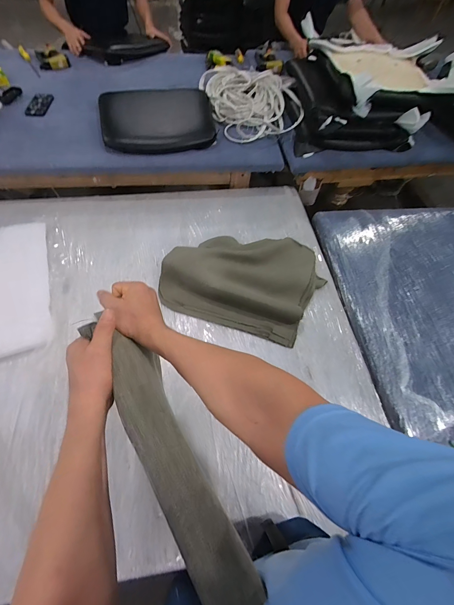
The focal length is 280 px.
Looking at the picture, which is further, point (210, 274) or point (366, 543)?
point (210, 274)

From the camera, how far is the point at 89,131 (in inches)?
43.44

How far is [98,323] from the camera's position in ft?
1.288

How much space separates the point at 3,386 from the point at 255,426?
30.39 inches

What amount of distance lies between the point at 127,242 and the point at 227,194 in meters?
0.487

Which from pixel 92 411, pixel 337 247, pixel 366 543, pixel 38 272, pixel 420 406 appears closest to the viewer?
pixel 366 543

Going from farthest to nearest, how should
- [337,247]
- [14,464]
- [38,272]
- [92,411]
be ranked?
[337,247]
[38,272]
[14,464]
[92,411]

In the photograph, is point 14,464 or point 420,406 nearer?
point 14,464

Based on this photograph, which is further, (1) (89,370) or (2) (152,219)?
(2) (152,219)

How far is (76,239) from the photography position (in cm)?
99.7

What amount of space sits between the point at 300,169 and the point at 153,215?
24.69 inches

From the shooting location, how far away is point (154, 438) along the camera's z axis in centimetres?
33.0

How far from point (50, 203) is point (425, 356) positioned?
4.750ft

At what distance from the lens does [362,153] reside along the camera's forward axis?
3.756 ft

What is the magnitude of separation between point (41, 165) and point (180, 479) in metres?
1.221

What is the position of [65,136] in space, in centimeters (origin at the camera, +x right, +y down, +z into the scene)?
(-65.5, -67.1, 109.4)

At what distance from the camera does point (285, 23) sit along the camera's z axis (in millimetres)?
1471

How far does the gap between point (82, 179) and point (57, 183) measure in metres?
0.105

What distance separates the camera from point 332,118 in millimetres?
1009

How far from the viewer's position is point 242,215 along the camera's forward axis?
1120mm

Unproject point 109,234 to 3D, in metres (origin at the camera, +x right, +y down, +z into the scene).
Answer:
(-0.442, -0.255, 1.024)

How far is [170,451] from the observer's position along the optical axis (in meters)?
0.327

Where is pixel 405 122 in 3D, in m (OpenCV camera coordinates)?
(0.678, -0.685, 1.048)
